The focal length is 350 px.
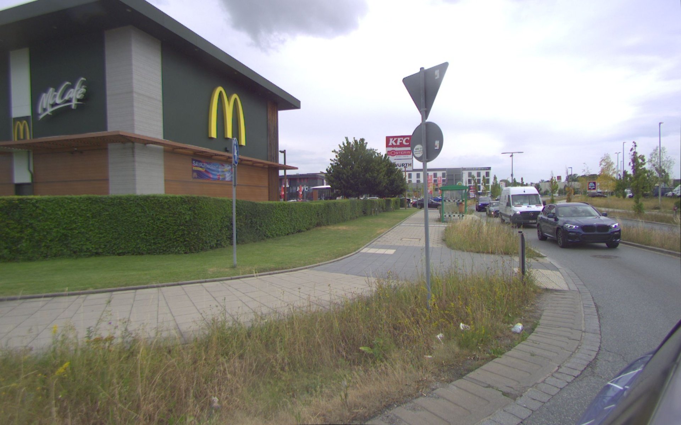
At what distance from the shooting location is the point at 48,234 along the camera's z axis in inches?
362

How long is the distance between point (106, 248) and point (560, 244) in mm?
15826

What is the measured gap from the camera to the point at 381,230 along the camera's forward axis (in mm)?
17228

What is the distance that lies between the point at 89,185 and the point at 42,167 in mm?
3217

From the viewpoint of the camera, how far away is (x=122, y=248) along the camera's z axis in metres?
9.84

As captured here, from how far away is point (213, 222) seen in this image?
11274 mm

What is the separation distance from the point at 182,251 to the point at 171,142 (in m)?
7.21

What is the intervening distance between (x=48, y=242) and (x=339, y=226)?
12.3 m

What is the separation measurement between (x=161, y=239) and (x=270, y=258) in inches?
136

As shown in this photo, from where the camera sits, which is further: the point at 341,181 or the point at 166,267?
the point at 341,181

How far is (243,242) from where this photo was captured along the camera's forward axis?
12.7m

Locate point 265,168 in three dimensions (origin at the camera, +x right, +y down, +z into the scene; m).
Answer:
(-5.14, -2.79, 25.56)

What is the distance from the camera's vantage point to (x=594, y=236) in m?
12.9

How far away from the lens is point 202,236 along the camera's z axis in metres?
10.9

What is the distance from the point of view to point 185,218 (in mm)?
10434

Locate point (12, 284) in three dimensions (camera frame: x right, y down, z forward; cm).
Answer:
(-581, 132, 633)

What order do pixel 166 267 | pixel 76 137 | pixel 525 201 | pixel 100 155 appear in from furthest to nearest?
pixel 525 201, pixel 100 155, pixel 76 137, pixel 166 267

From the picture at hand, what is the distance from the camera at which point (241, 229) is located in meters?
12.6

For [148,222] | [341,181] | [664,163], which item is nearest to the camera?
[148,222]

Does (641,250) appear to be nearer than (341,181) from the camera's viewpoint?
Yes

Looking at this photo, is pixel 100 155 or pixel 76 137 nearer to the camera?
pixel 76 137

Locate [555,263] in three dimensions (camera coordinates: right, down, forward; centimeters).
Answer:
(594, 144, 955)

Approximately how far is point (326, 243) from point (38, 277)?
796 cm
